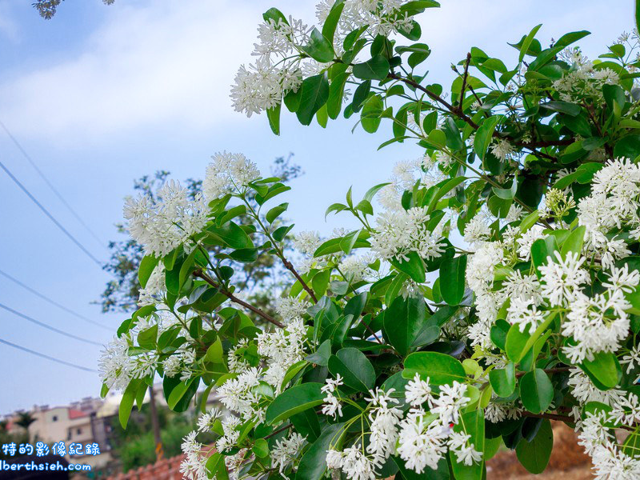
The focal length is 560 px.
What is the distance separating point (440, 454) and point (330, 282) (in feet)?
2.30

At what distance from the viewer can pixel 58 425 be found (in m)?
10.1

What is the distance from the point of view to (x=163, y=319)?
1153 millimetres

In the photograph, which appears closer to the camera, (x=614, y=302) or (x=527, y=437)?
(x=614, y=302)

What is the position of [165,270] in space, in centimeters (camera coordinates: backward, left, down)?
(-105, 29, 6)

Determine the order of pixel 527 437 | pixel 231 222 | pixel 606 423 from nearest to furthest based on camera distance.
pixel 606 423 → pixel 527 437 → pixel 231 222

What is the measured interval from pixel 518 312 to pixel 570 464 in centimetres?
426

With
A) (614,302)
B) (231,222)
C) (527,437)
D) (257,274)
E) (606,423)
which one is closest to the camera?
(614,302)

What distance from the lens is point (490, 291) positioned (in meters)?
0.77

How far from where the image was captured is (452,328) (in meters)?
1.07

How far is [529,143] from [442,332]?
491 millimetres

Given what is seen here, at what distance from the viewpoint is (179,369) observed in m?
1.12

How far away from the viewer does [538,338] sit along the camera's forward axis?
0.60m

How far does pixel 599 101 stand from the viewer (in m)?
1.27

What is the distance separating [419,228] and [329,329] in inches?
8.9

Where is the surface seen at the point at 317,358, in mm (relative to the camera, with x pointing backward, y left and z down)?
(-849, 4, 180)

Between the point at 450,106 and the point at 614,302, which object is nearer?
the point at 614,302

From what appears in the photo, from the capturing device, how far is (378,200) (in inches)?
51.2

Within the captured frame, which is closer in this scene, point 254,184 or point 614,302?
point 614,302

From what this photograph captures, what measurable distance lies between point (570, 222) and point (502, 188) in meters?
0.17

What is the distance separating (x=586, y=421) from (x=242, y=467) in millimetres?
580

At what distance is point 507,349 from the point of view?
0.59m

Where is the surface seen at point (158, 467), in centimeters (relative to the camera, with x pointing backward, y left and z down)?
(-565, 165, 231)
